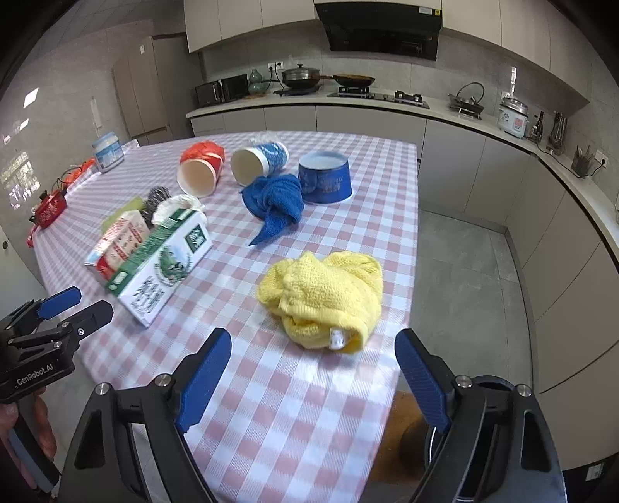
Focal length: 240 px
Measured from the camera, the closer of the blue cloth located at (277, 203) and the yellow cloth located at (323, 300) is the yellow cloth.
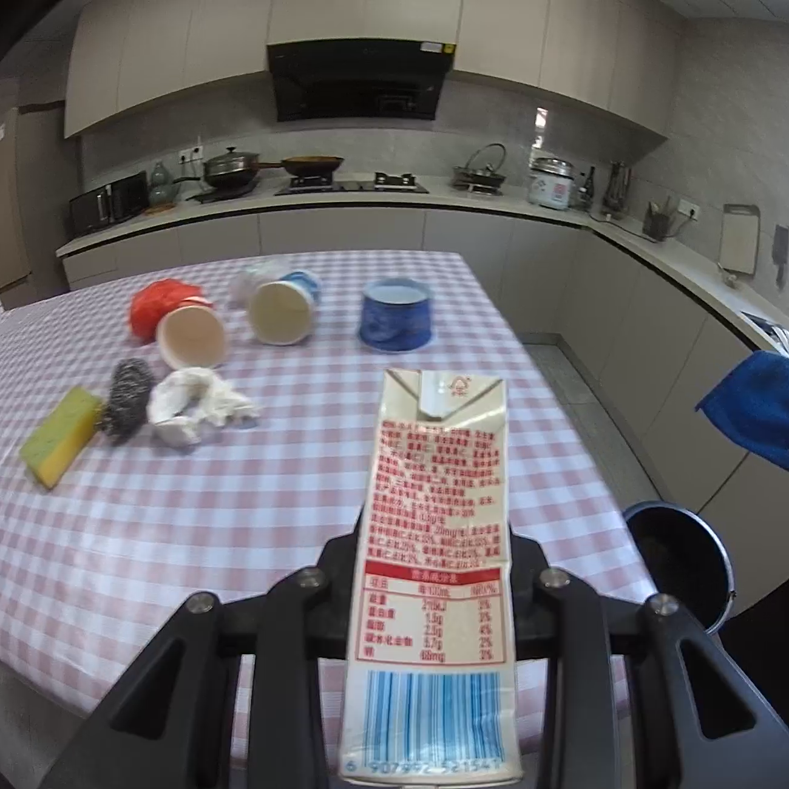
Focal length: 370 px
Measured from the camera, the closer of the pink checked table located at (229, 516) and the dark round trash bin is the pink checked table.
